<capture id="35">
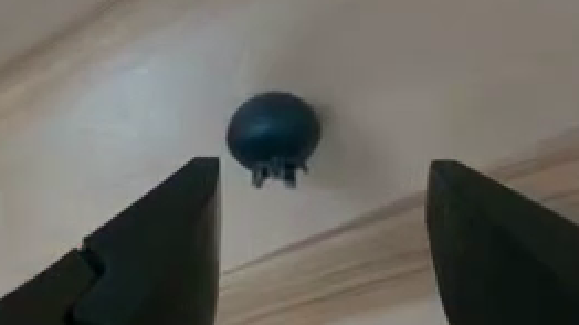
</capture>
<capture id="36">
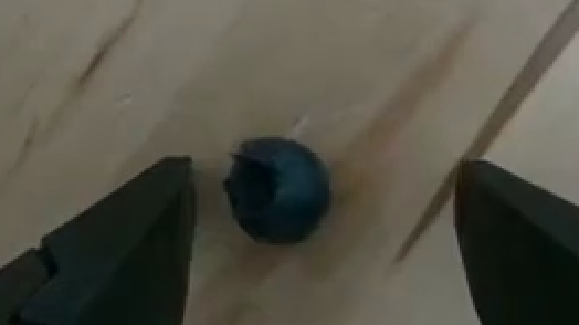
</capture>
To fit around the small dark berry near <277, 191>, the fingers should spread 16 mm.
